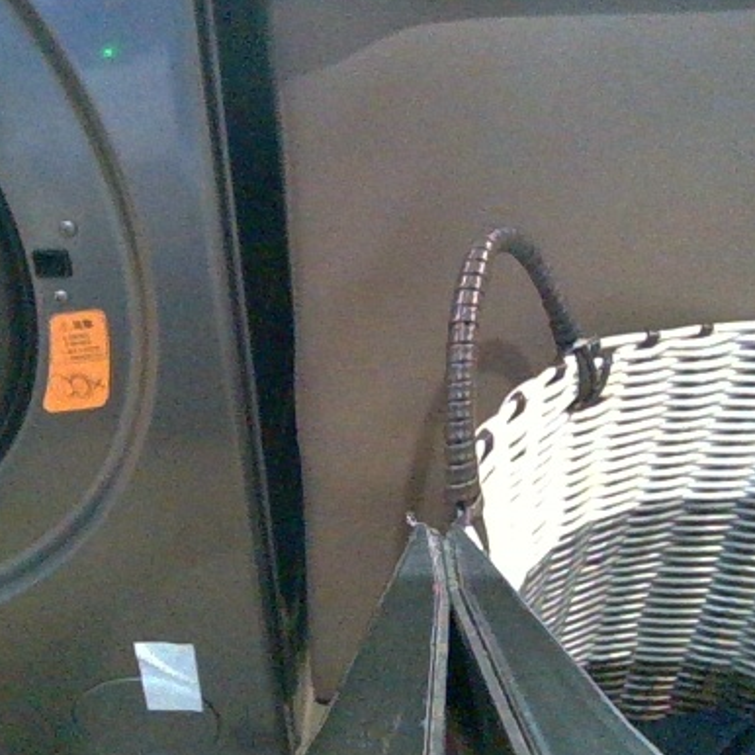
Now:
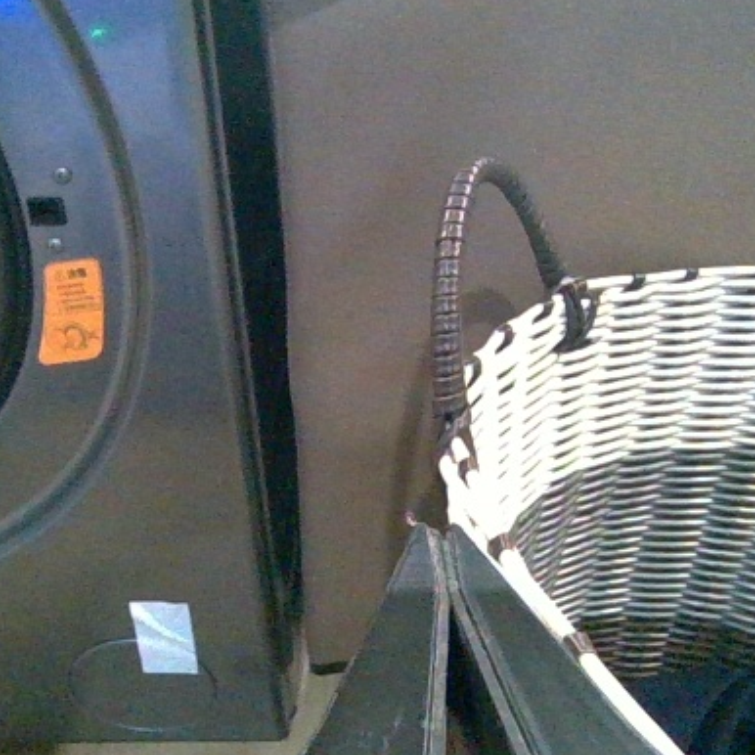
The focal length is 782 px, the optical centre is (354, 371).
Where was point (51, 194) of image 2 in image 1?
[57, 247]
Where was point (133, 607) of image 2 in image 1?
[138, 647]
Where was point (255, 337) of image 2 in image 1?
[263, 384]
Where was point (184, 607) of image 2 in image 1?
[189, 647]
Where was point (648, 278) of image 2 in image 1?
[662, 335]
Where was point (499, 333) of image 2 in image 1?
[511, 401]
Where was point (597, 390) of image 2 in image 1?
[609, 444]
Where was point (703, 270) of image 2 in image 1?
[718, 326]
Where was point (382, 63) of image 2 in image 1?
[395, 117]
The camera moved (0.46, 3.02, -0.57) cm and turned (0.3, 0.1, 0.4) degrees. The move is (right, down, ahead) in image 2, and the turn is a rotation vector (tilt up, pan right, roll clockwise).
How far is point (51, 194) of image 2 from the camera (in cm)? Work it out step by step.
Same point in image 1: (57, 247)
Lens distortion: small
Without the rotation = (57, 247) rotated by (-0.3, -0.1, -0.4) degrees = (55, 253)
Shift in y = 253 − 194 = 59 px
Pixels from centre = 253 − 371 = -118 px
Depth = (focal length × move down − pixels from centre × move ahead) / shift = (782 × 3.02 − (-118) × (-0.57)) / 59 = (2361.64 − 67.26) / 59 = 2294.38 / 59 = 38.9 cm
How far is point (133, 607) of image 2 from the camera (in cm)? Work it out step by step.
Same point in image 1: (138, 647)
Lens distortion: small
Without the rotation = (138, 647) rotated by (-0.3, -0.1, -0.4) degrees = (138, 653)
Shift in y = 653 − 607 = 46 px
Pixels from centre = 653 − 371 = 282 px
Depth = (focal length × move down − pixels from centre × move ahead) / shift = (782 × 3.02 − 282 × (-0.57)) / 46 = (2361.64 − (-160.74)) / 46 = 2522.38 / 46 = 54.8 cm
